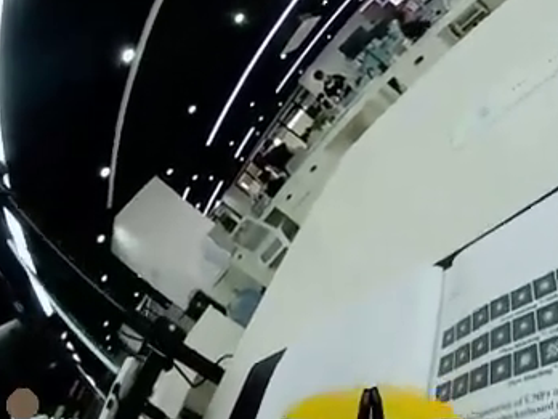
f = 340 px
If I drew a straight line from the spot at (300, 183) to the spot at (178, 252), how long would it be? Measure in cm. About 231.9 centimeters
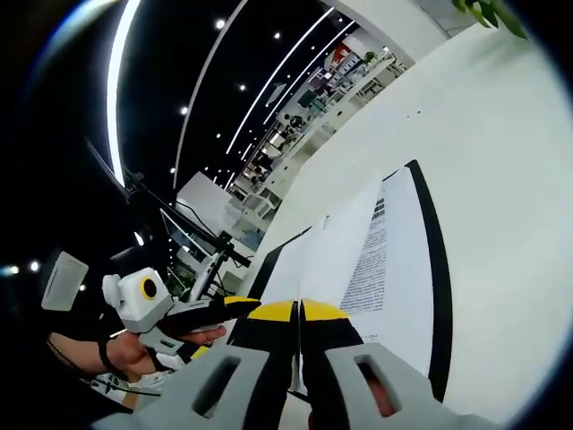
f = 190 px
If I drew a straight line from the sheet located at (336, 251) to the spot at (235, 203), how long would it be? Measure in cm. About 389.5 centimeters
